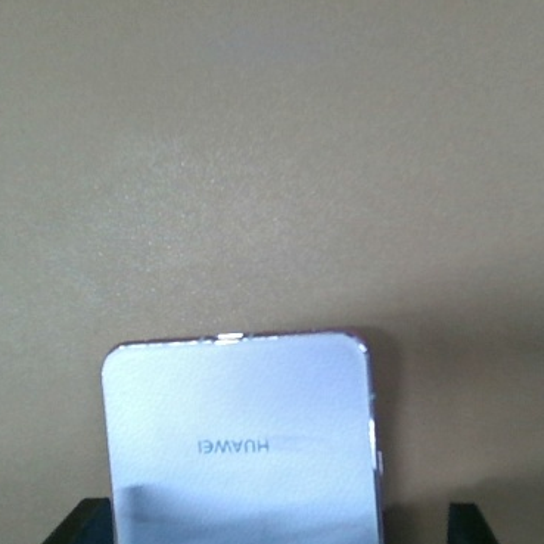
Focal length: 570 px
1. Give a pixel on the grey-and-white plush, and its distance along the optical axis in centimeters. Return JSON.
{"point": null, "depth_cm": null}
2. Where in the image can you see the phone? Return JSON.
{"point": [241, 454]}
